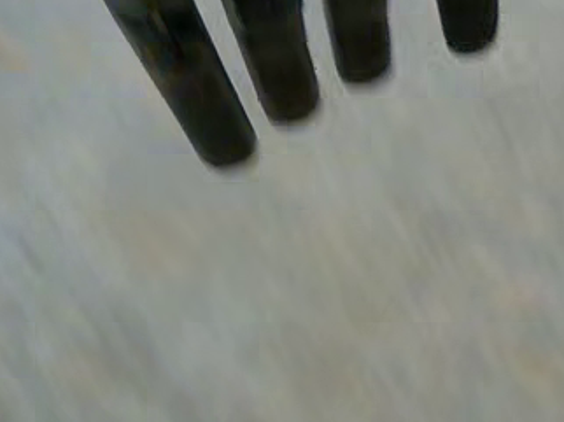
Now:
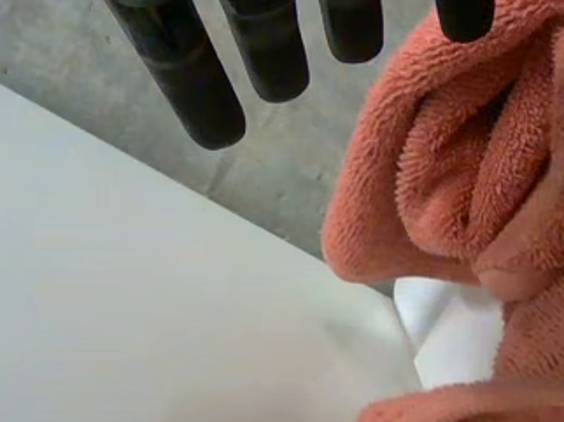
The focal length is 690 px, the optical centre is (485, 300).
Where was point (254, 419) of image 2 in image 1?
out of view
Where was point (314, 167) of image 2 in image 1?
out of view
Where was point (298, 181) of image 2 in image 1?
out of view
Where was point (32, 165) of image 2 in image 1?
out of view
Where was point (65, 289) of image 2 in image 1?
out of view
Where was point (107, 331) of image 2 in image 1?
out of view
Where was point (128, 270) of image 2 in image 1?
out of view
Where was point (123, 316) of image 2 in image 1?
out of view
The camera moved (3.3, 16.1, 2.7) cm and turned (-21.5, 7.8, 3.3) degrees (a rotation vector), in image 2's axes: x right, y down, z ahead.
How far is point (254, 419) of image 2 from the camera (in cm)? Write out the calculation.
Same point in image 1: out of view, so can't triangulate
Depth ~ 22.4 cm
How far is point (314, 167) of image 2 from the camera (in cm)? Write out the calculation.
Same point in image 1: out of view, so can't triangulate
Depth ~ 48.4 cm
